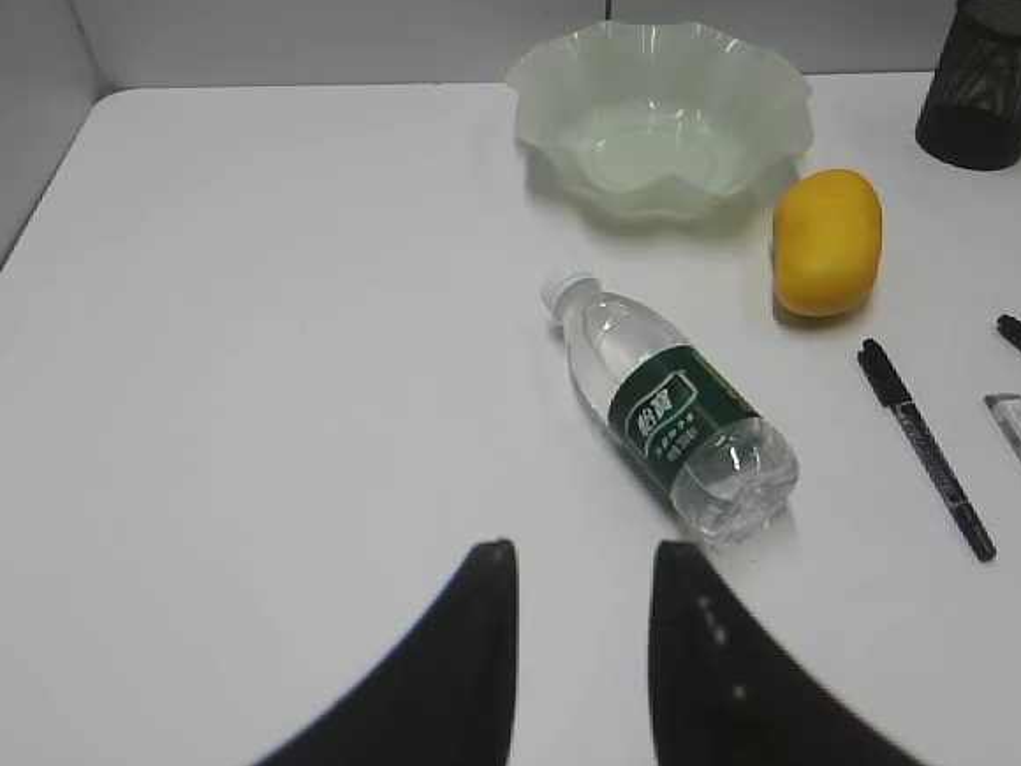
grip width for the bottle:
6 centimeters
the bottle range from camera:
38 centimeters
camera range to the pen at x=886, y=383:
47 centimeters
